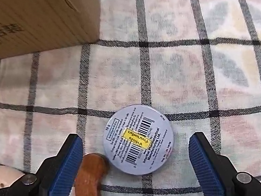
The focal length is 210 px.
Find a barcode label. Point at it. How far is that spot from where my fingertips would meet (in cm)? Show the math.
Where the fingertips would meet: pixel (136, 141), depth: about 12.9 cm
Barcode label: pixel (140, 140), depth: about 13.9 cm
Ahead = object depth - fingertip depth = 13.9 - 12.9 = 1.0 cm
Right of the fingertips: about 0.2 cm
Down from the fingertips: about 0.2 cm
Straight-line distance = sqrt(ahead^2 + right^2 + down^2) = sqrt(1.0^2 + 0.2^2 + 0.2^2) = 1.0 cm
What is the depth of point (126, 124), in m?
0.142
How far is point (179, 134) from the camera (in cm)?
15.4
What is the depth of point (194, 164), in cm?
10.6
